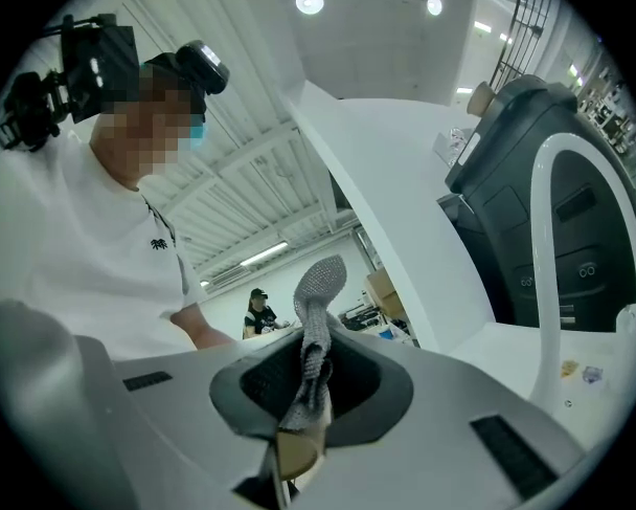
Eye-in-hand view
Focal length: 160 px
camera-to-point x=293, y=279 distance: 3.64 meters
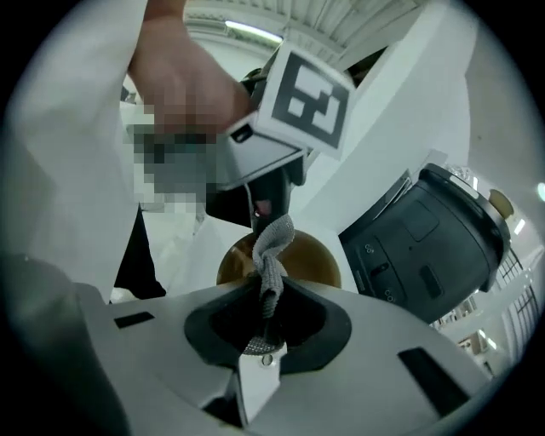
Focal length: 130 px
camera-to-point x=321, y=232 distance: 0.50 meters
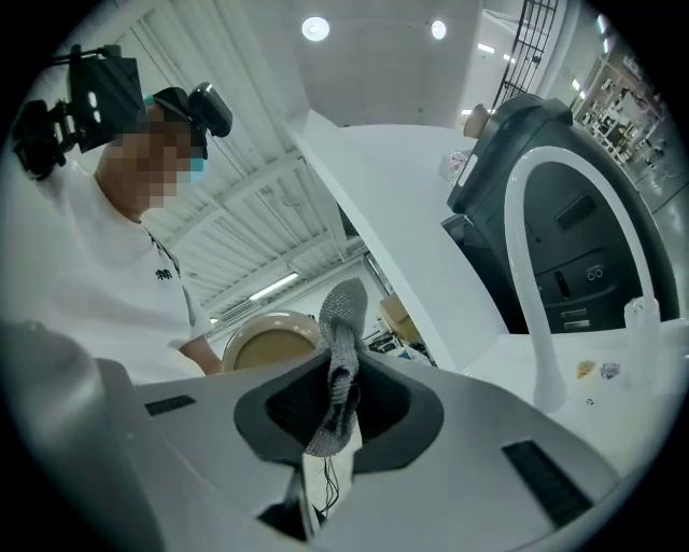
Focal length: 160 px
camera-to-point x=243, y=276 distance: 3.01 meters
